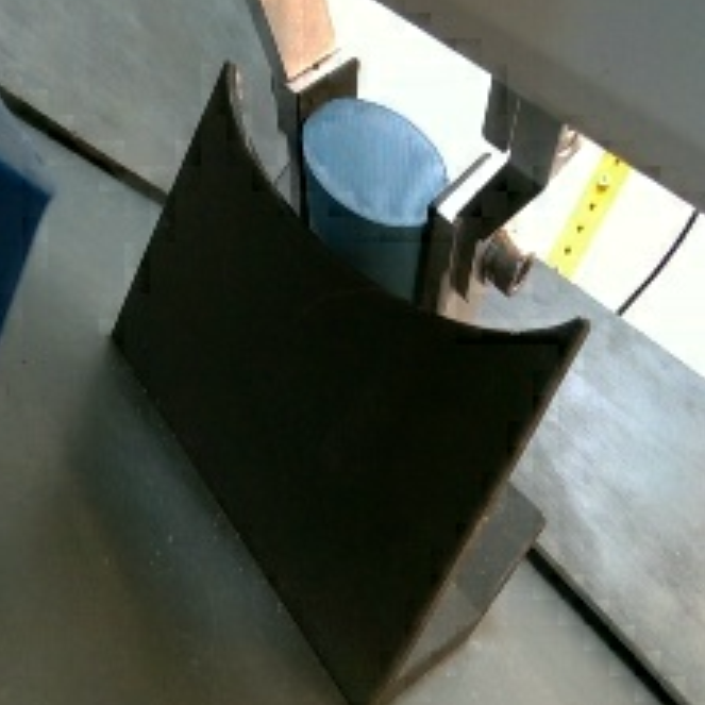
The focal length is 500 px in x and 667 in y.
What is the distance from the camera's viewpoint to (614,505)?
0.314 m

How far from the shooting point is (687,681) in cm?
25.8

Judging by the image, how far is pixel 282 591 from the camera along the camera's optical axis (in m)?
0.115

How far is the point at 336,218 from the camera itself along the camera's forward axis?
0.120 meters

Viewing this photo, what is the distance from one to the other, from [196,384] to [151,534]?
0.140 ft

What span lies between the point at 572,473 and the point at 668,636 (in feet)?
0.279

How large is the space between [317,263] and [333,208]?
11mm

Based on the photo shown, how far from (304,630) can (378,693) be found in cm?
2.0

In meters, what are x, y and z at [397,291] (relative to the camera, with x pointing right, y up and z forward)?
(0.011, 0.012, 0.128)

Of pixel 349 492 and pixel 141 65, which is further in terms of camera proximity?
pixel 141 65

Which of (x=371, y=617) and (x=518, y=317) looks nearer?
(x=371, y=617)

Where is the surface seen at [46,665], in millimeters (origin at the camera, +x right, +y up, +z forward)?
(-43, -33, 68)

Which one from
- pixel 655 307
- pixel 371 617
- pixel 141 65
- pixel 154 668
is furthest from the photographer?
pixel 655 307

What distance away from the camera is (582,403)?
0.361 meters

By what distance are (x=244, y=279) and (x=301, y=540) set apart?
5.5 centimetres

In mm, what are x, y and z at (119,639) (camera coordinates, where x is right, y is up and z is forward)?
(-38, -35, 79)

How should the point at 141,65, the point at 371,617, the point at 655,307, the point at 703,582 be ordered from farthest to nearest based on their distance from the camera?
the point at 655,307, the point at 141,65, the point at 703,582, the point at 371,617

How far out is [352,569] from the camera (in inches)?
4.26

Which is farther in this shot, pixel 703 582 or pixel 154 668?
pixel 703 582

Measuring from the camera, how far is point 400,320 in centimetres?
11.1

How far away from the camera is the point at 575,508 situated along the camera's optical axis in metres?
0.312

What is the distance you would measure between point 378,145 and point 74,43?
301 millimetres

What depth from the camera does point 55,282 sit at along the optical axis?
16.4 centimetres
